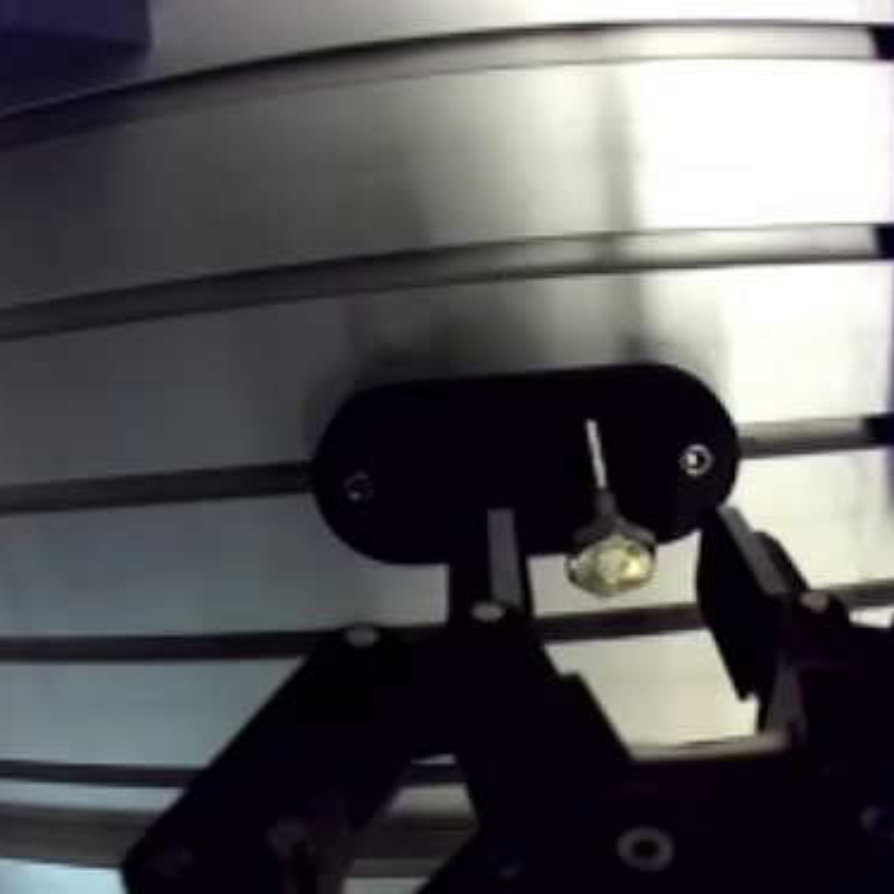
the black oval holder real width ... 4.3 cm.
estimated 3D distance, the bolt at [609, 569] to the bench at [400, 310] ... 8.0 cm.
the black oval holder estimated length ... 10.5 cm.
